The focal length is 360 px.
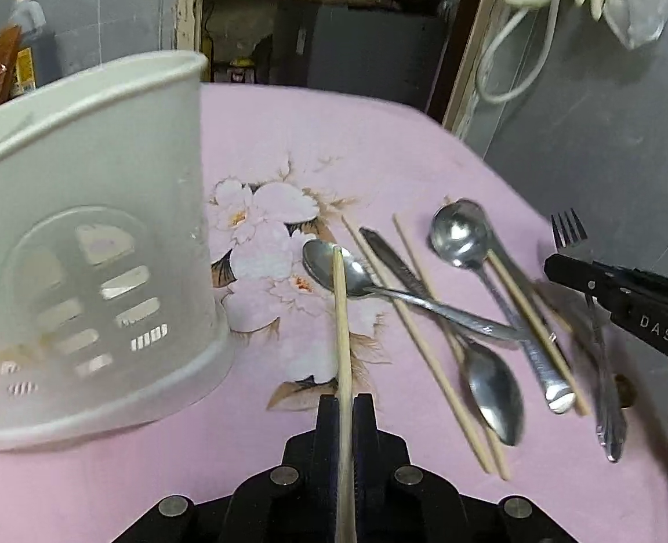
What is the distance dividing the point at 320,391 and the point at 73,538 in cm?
13.2

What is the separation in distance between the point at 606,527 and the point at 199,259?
0.233m

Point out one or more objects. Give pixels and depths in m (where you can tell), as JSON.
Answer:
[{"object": "white slotted utensil holder", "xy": [49, 249], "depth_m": 0.067}, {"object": "pale wooden chopstick", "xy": [342, 318]}, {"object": "pink flowered tablecloth", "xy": [281, 156], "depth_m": 0.298}, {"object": "spoon", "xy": [320, 261], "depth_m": 0.207}, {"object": "fork", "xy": [568, 228]}]

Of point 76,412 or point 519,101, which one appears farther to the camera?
point 519,101

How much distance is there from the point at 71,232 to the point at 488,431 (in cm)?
18.3

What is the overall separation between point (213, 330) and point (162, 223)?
2.48 inches

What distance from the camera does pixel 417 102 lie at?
123.1cm

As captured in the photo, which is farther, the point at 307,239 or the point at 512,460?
the point at 307,239

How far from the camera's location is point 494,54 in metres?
0.751

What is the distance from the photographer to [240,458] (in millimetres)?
125

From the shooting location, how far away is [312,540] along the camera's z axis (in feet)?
0.194

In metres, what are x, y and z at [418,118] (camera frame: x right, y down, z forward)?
(0.114, -0.213, 0.448)

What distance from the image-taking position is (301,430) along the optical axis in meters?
0.138

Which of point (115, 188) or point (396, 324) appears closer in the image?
point (115, 188)

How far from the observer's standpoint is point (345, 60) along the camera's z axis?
1027 mm

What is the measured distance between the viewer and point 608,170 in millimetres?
587

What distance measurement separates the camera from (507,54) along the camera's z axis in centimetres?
74.7

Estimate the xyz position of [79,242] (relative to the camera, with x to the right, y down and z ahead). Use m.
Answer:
(-0.064, -0.009, 0.073)
